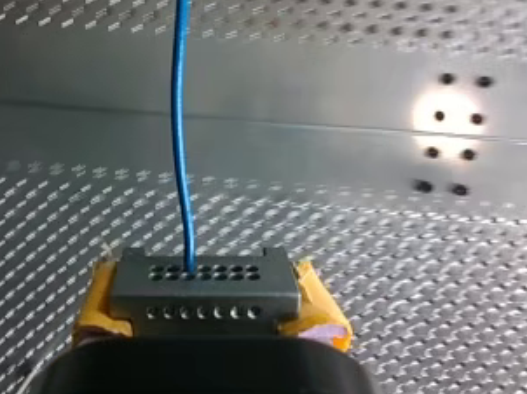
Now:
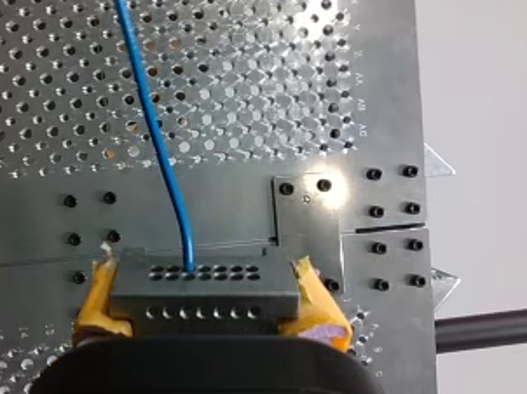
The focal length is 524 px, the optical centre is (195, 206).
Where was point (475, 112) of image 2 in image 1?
out of view
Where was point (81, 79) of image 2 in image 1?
out of view
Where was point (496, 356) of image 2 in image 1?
out of view
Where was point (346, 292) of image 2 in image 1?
out of view
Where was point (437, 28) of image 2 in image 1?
out of view
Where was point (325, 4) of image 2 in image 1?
out of view
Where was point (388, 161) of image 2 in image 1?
out of view
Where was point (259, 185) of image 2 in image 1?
out of view
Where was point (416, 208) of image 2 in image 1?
out of view
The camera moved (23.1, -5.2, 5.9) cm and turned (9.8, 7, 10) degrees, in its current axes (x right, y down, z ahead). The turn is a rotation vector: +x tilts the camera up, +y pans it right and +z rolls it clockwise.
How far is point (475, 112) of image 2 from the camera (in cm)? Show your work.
In image 1: out of view, so can't triangulate
Depth by eye: about 44.3 cm
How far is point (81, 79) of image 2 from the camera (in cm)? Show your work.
In image 1: out of view, so can't triangulate
Depth by eye: about 40.1 cm
